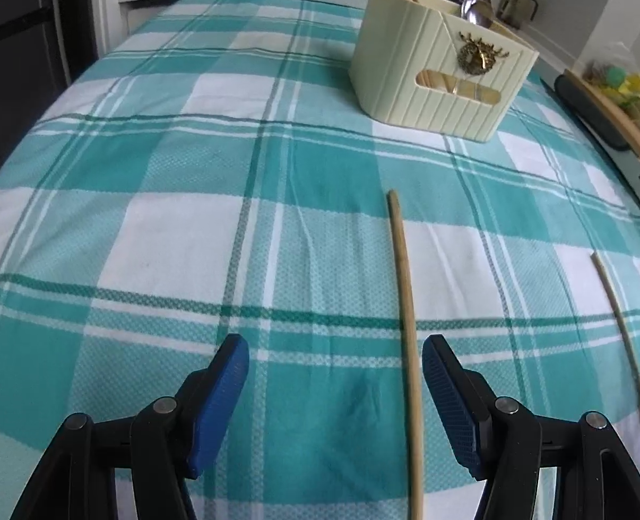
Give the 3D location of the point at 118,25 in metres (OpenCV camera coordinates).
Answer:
(-0.470, -0.530, 0.496)

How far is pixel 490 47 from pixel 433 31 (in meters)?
0.057

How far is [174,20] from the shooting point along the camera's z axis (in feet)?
1.322

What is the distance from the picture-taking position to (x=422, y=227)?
0.222 m

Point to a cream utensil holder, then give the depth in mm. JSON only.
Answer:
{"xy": [437, 75], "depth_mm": 245}

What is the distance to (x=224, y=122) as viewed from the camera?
9.85 inches

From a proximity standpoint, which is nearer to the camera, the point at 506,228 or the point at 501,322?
the point at 501,322

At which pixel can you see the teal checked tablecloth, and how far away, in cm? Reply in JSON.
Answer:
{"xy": [166, 181], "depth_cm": 20.6}

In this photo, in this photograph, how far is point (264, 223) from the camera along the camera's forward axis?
0.200 m

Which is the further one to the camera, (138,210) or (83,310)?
(138,210)

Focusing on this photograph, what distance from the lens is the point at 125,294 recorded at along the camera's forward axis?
15.7 cm

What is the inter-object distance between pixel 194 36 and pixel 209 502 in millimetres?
506

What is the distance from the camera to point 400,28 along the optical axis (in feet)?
0.699

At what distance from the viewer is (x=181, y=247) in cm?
18.0

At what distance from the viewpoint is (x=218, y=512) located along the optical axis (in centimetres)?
10.8

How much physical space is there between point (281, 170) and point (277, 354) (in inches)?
5.19

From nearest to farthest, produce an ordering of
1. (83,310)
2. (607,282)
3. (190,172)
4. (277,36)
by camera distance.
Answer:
(83,310) < (190,172) < (607,282) < (277,36)

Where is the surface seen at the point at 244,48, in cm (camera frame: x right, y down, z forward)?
(-9.9, -26.9, 34.7)

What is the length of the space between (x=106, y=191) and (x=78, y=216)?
0.028m
